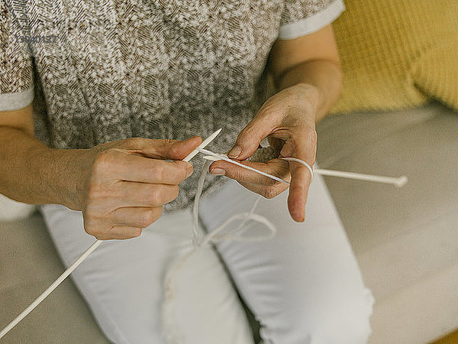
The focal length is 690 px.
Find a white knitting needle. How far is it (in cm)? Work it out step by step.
Pixel: (317, 170)
Edges: (204, 158), (405, 183)
Size in pixels = √((405 - 204)² + (183 - 158)²) = 203 px
Actual size ≈ 24.0 cm
Depth = focal length × actual size / size in pixels = 690 × 24.0 / 203 = 81.6 cm
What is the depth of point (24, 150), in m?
0.784
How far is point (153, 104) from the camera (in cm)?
86.2
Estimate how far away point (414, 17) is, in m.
1.084
